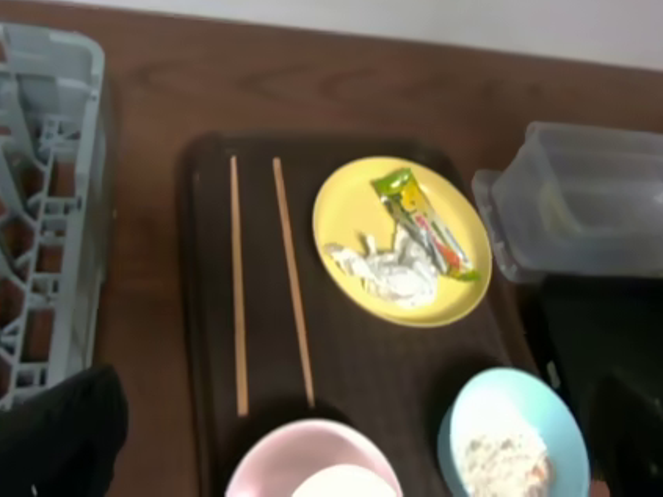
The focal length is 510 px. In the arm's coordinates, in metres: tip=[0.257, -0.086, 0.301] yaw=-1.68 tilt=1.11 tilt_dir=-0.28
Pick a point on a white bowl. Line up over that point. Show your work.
White bowl: pixel (315, 466)
Where the gripper would land: below the image
Gap right in the image ≈ 0.073 m
Gap up in the image ≈ 0.036 m
Image right, in the arm's axes = (cos(yaw), sin(yaw)) = (cos(-1.68), sin(-1.68)) = (-0.109, -0.994)
Image up, in the arm's axes = (-sin(yaw), cos(yaw)) = (0.994, -0.109)
Move = gap right * image right + gap up * image up = 0.073 * (-0.109, -0.994) + 0.036 * (0.994, -0.109) = (0.028, -0.076) m
Target = tip + move = (0.257, -0.086) + (0.028, -0.076) = (0.285, -0.162) m
Distance to move = sqrt(0.028^2 + (-0.076)^2) = 0.081 m
Lined up before the move (within 0.02 m)? 0.081 >= 0.02, so no
